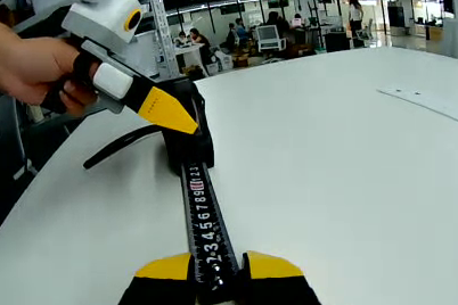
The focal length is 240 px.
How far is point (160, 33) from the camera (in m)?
1.018
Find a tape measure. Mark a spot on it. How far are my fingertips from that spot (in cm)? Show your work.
Where the fingertips would meet: pixel (228, 249), depth ≈ 12.5 cm
Tape measure: pixel (214, 262), depth ≈ 10.9 cm
Forward = object depth - fingertip depth = 10.9 - 12.5 = -1.6 cm
Right of the fingertips ≈ -0.7 cm
Down from the fingertips ≈ -0.1 cm
Straight-line distance = sqrt(forward^2 + right^2 + down^2) = sqrt((-1.6)^2 + (-0.7)^2 + (-0.1)^2) = 1.7 cm
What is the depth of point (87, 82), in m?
0.197
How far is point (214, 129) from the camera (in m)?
0.317
